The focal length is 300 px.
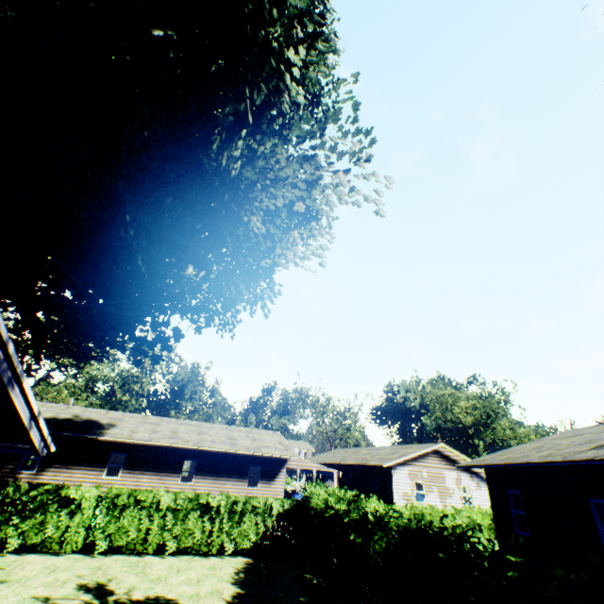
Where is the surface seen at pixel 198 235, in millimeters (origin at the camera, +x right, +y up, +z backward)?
(-2484, 1599, -7258)

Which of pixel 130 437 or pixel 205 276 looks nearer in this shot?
pixel 205 276

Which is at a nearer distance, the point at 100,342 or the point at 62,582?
the point at 62,582

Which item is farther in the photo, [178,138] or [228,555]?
[228,555]

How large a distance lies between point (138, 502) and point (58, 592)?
431cm

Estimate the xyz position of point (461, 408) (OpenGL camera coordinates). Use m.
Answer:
(36.68, -24.35, -69.25)

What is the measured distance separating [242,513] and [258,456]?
435 inches

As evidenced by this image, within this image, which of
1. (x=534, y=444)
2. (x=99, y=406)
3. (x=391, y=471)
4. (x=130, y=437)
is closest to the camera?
(x=534, y=444)

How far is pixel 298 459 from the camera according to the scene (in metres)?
25.7

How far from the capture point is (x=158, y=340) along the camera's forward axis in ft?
51.9

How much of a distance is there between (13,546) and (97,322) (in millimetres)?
9432

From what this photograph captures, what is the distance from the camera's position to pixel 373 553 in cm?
484

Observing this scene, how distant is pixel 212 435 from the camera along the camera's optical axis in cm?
2553

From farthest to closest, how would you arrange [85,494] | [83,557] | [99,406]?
[99,406]
[85,494]
[83,557]

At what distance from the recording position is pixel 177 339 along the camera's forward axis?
16.2 m

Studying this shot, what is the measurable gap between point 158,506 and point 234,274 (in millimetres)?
10593

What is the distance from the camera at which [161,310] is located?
1403cm

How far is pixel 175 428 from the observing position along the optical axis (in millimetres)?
25297

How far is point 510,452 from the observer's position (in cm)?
1462

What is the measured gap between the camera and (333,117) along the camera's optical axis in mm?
11016

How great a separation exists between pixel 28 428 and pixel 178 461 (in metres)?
21.2

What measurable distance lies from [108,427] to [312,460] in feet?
83.8

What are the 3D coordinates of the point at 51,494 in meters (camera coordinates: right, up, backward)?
(-10.11, -7.75, -12.19)
